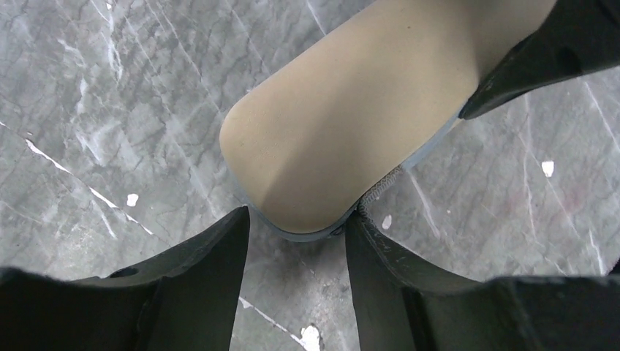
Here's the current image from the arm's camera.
Query: what's the side-to-side gap from the fingers to the slipper at pixel 351,125
Give it in m.
Result: right by 0.022 metres
Query: From the camera, how far is the slipper at pixel 351,125 (m)?
Result: 0.122 metres
